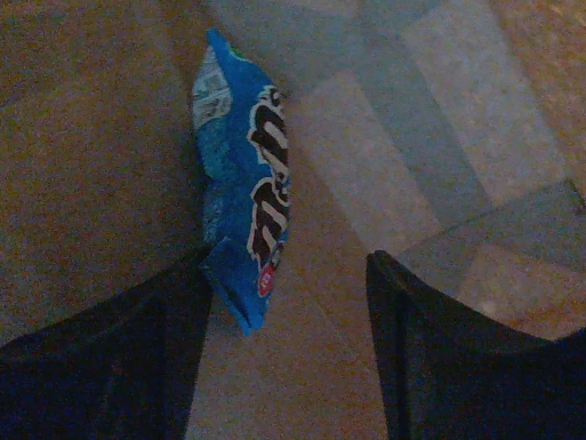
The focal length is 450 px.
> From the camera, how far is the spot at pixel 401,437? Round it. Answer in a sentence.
Its depth is about 4 in.
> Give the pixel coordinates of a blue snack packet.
241,199
